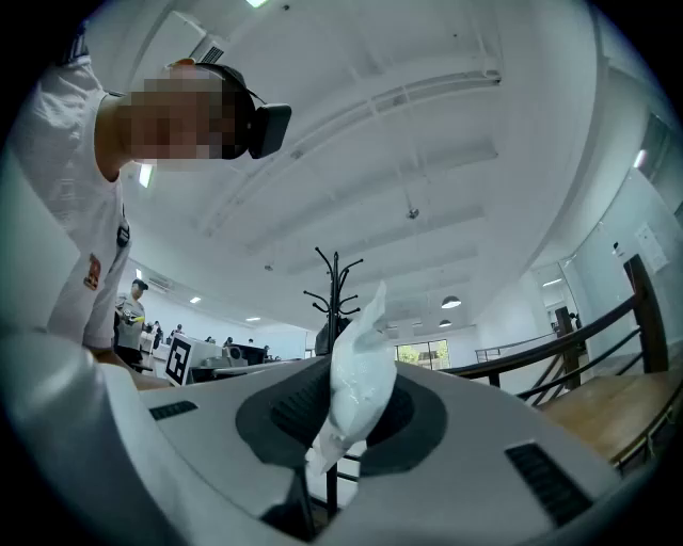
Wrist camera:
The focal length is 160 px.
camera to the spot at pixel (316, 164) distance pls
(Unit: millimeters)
2419 mm
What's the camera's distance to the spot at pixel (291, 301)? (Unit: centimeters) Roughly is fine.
682 cm
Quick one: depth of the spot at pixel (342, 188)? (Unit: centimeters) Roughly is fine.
286 cm
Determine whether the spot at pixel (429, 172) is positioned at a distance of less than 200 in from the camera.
Yes
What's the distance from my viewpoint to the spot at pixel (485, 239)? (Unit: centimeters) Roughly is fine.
348 cm
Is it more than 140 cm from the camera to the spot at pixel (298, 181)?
Yes
